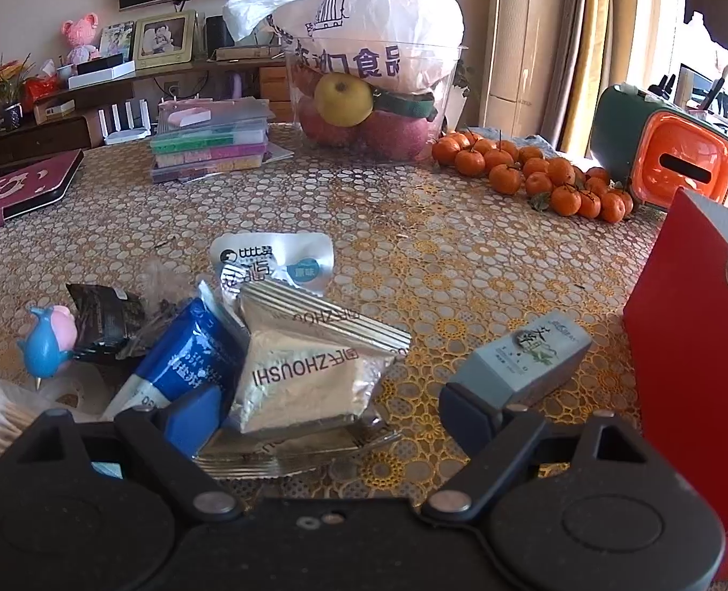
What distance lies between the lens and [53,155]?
141.2 centimetres

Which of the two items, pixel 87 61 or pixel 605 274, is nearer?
pixel 605 274

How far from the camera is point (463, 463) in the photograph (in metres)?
0.169

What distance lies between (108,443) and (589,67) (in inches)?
60.40

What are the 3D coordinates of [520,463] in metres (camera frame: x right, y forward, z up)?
(0.032, 0.071, -0.033)

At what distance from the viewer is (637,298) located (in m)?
0.238

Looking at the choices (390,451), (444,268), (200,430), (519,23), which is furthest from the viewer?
(519,23)

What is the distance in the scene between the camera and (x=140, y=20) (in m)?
1.366

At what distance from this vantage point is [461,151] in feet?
1.441

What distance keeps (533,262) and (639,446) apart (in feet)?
0.842

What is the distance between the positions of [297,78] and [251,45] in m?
1.346

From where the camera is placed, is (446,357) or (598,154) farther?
(598,154)

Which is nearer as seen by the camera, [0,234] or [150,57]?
[0,234]

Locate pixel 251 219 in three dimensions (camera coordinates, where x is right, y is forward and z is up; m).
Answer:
(-0.096, 0.329, 0.065)

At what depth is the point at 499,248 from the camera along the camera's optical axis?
0.318 meters

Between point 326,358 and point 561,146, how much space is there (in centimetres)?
144.3

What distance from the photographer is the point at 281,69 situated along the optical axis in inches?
51.96

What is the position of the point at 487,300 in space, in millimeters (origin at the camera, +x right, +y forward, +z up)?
(84, 263, -4)

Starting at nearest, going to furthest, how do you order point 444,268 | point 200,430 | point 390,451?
point 200,430, point 390,451, point 444,268

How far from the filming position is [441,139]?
1.476 feet

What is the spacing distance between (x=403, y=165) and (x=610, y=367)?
323 mm

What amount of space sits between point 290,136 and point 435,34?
24.3cm

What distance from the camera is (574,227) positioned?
0.365 metres
